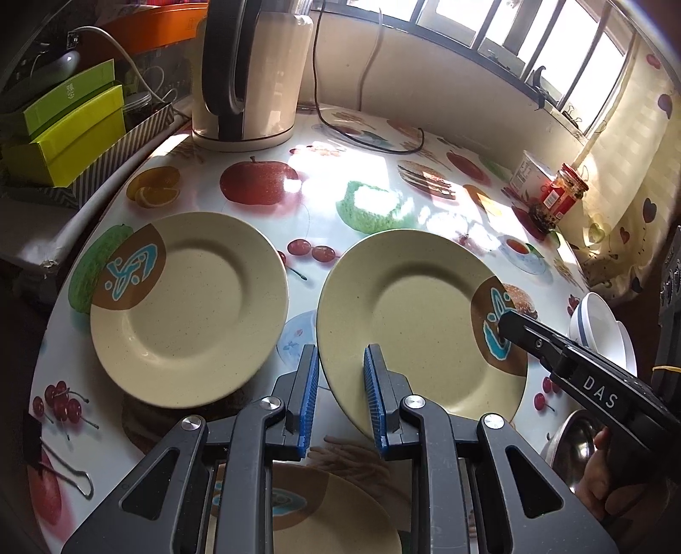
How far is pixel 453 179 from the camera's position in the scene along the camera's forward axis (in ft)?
1.174

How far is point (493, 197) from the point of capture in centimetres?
36.9

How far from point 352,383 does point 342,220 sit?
16.2 centimetres

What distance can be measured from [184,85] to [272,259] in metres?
0.499

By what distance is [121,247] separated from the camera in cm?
14.9

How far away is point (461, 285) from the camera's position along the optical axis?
0.166 meters

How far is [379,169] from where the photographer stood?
1.013 ft

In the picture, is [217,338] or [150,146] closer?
[217,338]

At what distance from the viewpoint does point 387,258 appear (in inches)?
6.12

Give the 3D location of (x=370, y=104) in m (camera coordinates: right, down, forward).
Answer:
(0.068, -0.381, 0.452)

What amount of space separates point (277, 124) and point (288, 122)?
25 millimetres

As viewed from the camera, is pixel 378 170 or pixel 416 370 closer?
pixel 416 370

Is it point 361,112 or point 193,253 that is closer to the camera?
point 193,253

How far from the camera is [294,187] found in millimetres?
250

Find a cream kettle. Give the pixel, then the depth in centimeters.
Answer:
(256, 73), 19.3 centimeters

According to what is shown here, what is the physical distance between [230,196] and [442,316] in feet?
0.689

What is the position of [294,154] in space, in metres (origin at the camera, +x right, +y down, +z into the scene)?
(-0.053, -0.159, 0.285)

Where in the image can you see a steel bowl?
[575, 443]

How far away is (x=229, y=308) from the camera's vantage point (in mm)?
161
